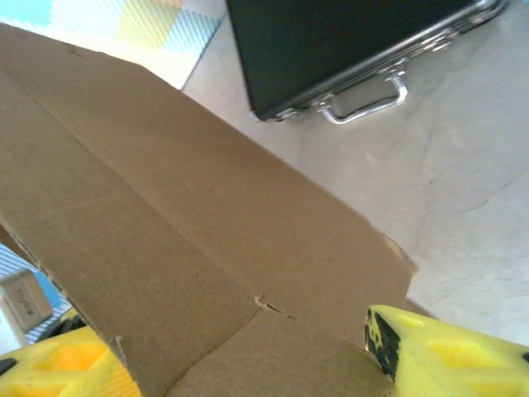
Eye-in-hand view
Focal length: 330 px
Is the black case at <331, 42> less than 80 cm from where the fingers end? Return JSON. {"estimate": true}
